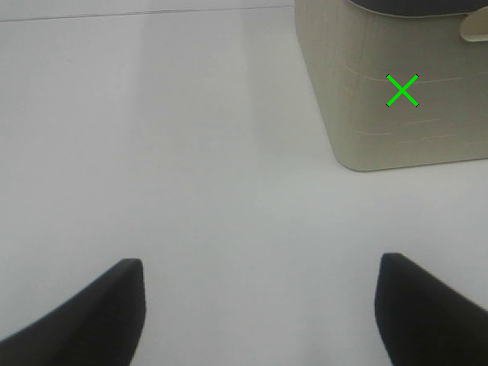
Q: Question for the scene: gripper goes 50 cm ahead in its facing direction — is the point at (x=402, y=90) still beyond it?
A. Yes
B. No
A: B.
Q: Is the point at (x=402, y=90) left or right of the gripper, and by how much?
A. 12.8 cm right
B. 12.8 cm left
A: A.
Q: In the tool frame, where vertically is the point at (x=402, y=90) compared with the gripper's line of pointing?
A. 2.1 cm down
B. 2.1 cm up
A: B.
